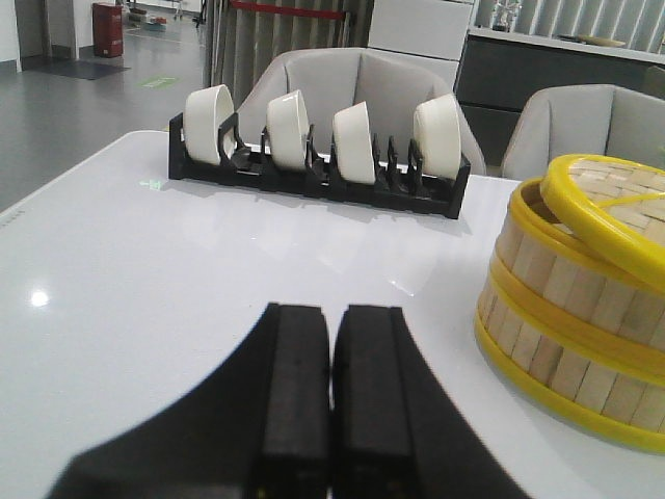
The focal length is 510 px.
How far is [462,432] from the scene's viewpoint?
7.6 cm

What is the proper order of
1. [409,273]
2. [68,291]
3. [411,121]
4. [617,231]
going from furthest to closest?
[411,121] → [409,273] → [68,291] → [617,231]

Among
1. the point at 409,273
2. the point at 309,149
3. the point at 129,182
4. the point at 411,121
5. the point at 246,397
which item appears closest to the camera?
the point at 246,397

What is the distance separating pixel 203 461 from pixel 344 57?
40.89 inches

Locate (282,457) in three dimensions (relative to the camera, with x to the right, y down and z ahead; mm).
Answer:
(-7, 31, 70)

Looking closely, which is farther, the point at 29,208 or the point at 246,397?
the point at 29,208

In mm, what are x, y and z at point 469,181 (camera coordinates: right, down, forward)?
(234, -78, 880)

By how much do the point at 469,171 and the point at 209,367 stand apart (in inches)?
17.80

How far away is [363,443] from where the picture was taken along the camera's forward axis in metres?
0.072

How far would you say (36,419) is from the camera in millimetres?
310

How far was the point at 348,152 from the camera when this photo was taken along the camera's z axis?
679 millimetres

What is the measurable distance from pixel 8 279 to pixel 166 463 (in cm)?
45.2

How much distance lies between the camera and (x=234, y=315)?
431 mm

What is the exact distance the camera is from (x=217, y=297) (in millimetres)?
452

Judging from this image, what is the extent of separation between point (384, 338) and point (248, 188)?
62.2 cm

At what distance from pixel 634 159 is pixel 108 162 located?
99.1 cm

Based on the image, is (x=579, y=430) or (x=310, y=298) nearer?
(x=579, y=430)

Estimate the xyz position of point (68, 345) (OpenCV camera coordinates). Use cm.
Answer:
(-19.1, 8.6, 37.1)

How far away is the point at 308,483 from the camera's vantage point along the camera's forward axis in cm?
6.9

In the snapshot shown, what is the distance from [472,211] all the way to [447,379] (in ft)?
1.287

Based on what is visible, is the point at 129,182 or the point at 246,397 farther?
the point at 129,182

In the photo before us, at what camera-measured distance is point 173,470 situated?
6.1 centimetres

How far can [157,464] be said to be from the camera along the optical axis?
0.062 meters
